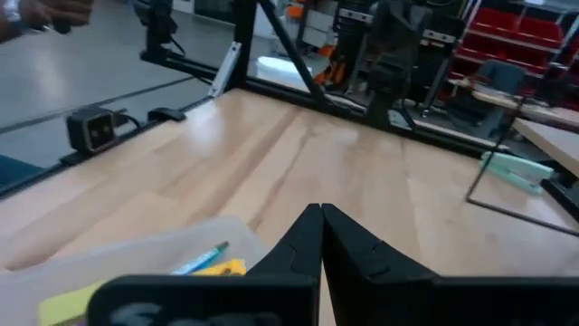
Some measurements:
Can you estimate how far pixel x=3, y=71 is from pixel x=65, y=170 (metres)? Digits only. Answer: 3.01
How much distance separates the camera from pixel x=399, y=133 (metres)? Digits only. Answer: 0.68
From where this photo was taken, how far away is pixel x=423, y=81 (metres)? Digits only. Answer: 3.40
What distance separates pixel x=121, y=69 from the camera (metres)? Digits only. Answer: 3.02
Taking depth into account, what's the distance between pixel x=121, y=69 and pixel x=476, y=126 (metres)? Digits only. Answer: 3.62
What is the depth value of pixel x=36, y=253 (metres)? Digits only. Answer: 0.24
Estimate the distance from the camera to pixel x=476, y=126. Use metres. Digits only. Answer: 2.82
Pixel x=65, y=170 vs pixel x=3, y=71: is the first one nearer the camera? True or false? Answer: True.
